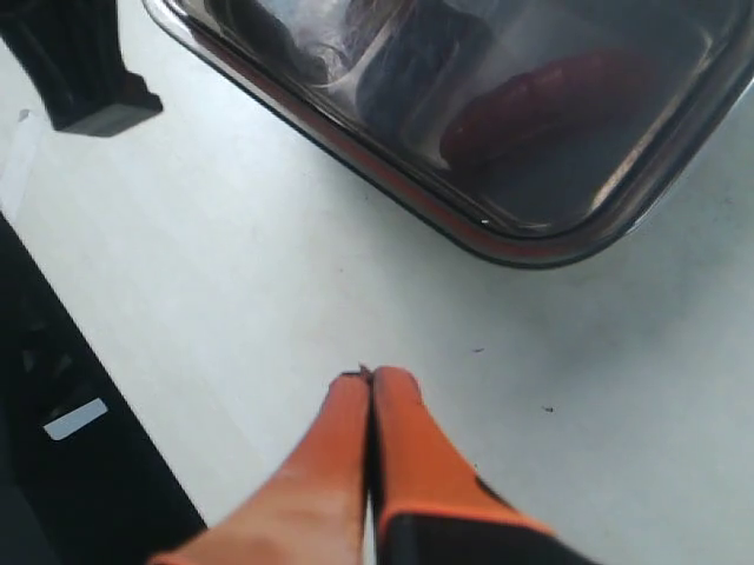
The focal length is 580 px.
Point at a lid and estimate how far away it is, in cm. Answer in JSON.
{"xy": [543, 118], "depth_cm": 26.2}
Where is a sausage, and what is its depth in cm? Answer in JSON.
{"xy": [574, 93], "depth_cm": 25.7}
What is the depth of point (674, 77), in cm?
26.3
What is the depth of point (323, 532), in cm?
6.4
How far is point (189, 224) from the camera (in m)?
0.32
